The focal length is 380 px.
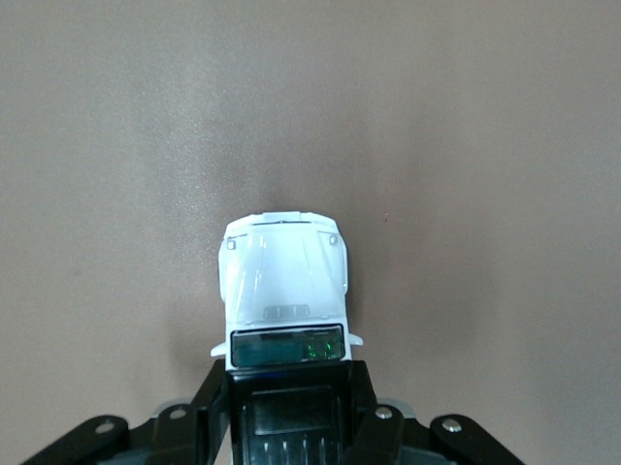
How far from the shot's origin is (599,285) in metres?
0.179

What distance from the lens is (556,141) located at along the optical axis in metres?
0.172

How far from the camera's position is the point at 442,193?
0.560 feet

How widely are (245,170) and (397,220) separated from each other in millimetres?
71

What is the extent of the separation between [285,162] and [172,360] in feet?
0.337

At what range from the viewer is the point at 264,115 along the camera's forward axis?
162mm

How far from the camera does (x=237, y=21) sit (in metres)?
0.158

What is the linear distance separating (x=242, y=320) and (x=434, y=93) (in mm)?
127

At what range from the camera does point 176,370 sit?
169 mm

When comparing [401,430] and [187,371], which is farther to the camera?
[187,371]

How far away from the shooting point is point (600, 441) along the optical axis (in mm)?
186

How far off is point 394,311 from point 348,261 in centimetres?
3.2

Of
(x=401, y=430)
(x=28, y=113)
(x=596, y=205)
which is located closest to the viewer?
(x=401, y=430)

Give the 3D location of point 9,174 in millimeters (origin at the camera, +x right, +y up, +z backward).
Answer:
(-128, 26, -157)

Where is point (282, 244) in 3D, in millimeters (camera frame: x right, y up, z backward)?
(-12, -3, -142)

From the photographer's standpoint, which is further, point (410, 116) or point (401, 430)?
point (410, 116)

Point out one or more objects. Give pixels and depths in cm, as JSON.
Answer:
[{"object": "white hood", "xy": [284, 281], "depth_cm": 14.0}]

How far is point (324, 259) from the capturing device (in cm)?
14.4
